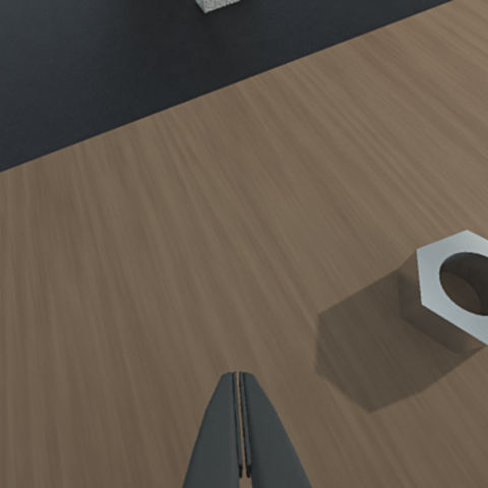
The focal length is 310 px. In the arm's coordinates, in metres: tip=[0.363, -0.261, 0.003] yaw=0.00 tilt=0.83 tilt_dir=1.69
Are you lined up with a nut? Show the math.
Nut: at (487, 278)
Spot straight below the gripper: (244, 383)
Error right in the image ≈ 0.098 m
Error up in the image ≈ 0.036 m
Image right, in the arm's axes = (cos(yaw), sin(yaw)) = (cos(0.00), sin(0.00)) = (1.000, 0.000)
Image up, in the arm's axes = (-sin(yaw), cos(yaw)) = (0.000, 1.000)
Move = error right × image right + error up × image up = 0.098 × (1.000, 0.000) + 0.036 × (0.000, 1.000) = (0.098, 0.036) m
Target = tip + move = (0.363, -0.261) + (0.098, 0.036) = (0.461, -0.225) m
Length of the move = √(0.098² + 0.036²) = 0.104 m
Lined up (within 0.02 m)? 0.104 ≥ 0.02, so no
